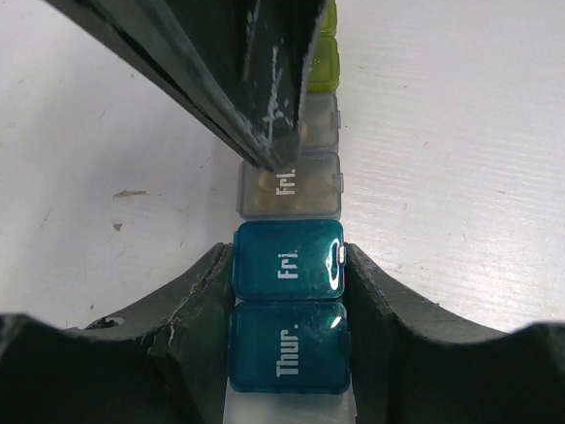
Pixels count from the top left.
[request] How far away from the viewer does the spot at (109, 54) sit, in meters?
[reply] Its depth is about 0.212 meters.
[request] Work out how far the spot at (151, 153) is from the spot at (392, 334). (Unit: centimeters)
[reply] About 15.0 centimeters.
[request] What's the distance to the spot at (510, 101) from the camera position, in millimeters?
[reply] Maybe 172 millimeters.
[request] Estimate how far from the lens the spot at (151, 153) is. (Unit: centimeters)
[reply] Depth: 18.4 centimeters.
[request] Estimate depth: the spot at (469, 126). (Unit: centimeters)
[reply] 17.0 centimeters or so.
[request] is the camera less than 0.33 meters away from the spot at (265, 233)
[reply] Yes
